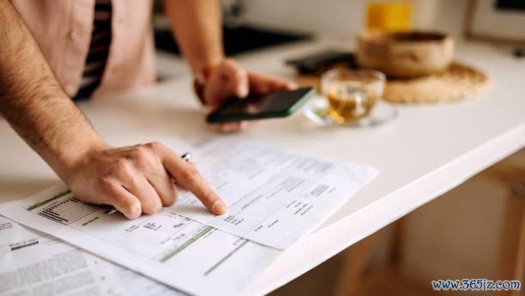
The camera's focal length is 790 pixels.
Need depth of the paper document at (270, 190) from the camera. No need to be exact. Don't use digits. Nine hundred fifty-six millimetres.
The woven placemat at (428, 86) or the wooden bowl bigger? The woven placemat.
Give me the range from the camera to the woven placemat at (428, 86). No need to be exact. Don't use digits. One thousand two hundred eighty-three millimetres.
